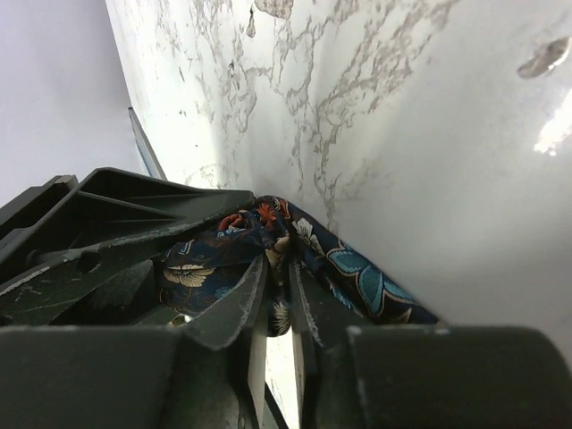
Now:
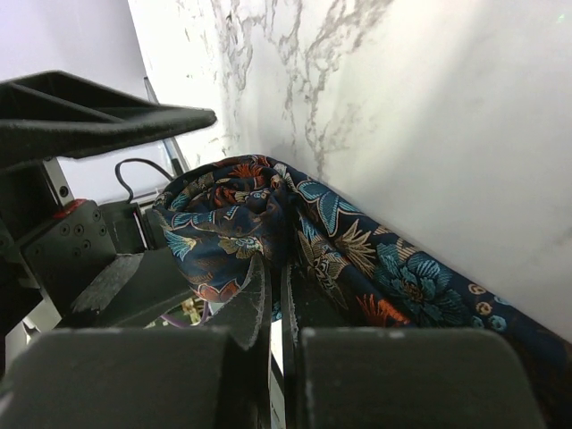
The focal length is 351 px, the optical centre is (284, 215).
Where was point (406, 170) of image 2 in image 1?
[425, 225]
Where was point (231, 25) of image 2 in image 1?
[234, 72]
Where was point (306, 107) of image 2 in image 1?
[315, 157]
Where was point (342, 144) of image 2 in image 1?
[355, 195]
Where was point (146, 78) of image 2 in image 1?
[130, 108]
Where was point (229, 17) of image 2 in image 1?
[231, 65]
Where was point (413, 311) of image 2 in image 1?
moved
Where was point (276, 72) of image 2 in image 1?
[283, 121]
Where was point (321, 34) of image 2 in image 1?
[334, 93]
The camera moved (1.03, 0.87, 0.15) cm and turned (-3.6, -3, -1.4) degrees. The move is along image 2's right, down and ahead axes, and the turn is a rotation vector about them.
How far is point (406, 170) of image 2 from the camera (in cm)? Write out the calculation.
Match in image 1: (425, 225)
Lens distortion: small
With the camera's turn undone = (425, 225) rotated by (3.6, 3, 1.4) degrees = (447, 207)
Parallax in x = 447 - 406 = 41 px
Pixels from centre = 447 - 284 = 163 px
Depth = (focal length * move right - pixels from centre * move ahead) / parallax = (351 * 1.03 - 163 * 0.15) / 41 = (361.53 - 24.45) / 41 = 337.08 / 41 = 8.2 cm
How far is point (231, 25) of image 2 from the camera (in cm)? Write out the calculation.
Match in image 1: (234, 72)
Lens distortion: small
With the camera's turn undone = (234, 72) rotated by (3.6, 3, 1.4) degrees = (255, 46)
Parallax in x = 255 - 231 = 24 px
Pixels from centre = 255 - 284 = -29 px
Depth = (focal length * move right - pixels from centre * move ahead) / parallax = (351 * 1.03 - (-29) * 0.15) / 24 = (361.53 - (-4.35)) / 24 = 365.88 / 24 = 15.2 cm
